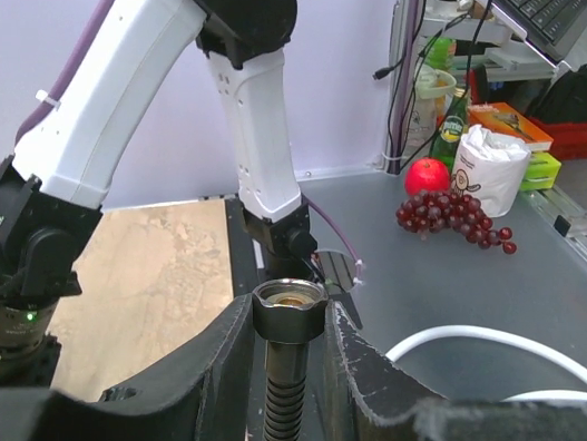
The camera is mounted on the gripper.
Tell me how far into the scene pixel <1, 266> sits, measured from the camera. (Unit: centimeters) Roughly is fine. Leave out the unit.
34
Camera-wise, pixel <36, 271> or pixel <434, 333>, which is closer?
pixel <36, 271>
depth of pixel <56, 160>
(Unit: centimeters) Roughly is fine. Leave out the unit.
33
how far is pixel <1, 266> from pixel <129, 315> in real life
(Unit: centimeters) Roughly is fine. Leave out the unit.
28
What's the depth to pixel <266, 160> in centimeters? Roughly is fine. Leave out the unit.
47
